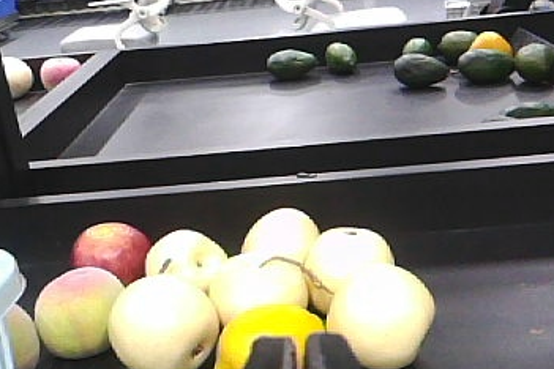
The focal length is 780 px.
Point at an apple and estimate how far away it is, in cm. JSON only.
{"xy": [164, 320], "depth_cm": 59.9}
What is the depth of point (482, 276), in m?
0.737
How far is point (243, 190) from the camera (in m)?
0.823
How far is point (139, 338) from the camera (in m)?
0.599
